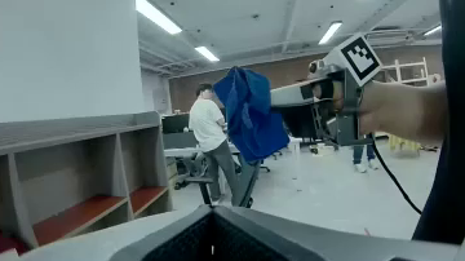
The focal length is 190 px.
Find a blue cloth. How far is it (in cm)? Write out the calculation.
Position in the image: (256, 128)
Edge pixels: (235, 67), (265, 156)
Size in the image = sqrt((265 - 235)**2 + (156 - 67)**2) = 94 px
Real size ~ 13.0 cm
Depth = focal length * real size / size in the image = 190 * 13.0 / 94 = 26.3 cm
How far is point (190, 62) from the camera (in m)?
4.60
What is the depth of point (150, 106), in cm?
428.6
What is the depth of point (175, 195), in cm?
293.9
